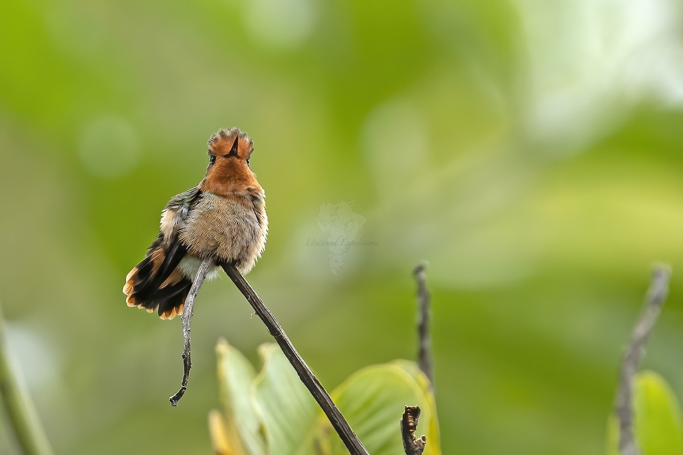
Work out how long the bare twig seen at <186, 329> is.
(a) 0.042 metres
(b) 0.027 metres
(a)
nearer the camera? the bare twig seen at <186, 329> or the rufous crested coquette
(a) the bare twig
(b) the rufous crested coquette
(a)
